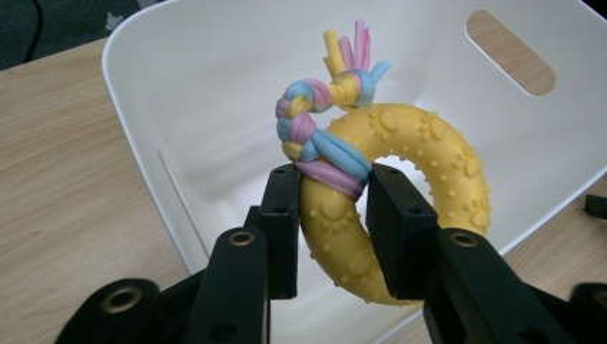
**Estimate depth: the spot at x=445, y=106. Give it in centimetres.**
30.2

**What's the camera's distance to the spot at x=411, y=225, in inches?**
2.8

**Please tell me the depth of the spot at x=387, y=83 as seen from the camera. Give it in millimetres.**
329

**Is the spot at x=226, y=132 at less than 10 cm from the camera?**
No

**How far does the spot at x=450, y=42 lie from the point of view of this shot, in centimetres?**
26.8

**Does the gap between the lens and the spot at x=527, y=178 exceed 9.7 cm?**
Yes

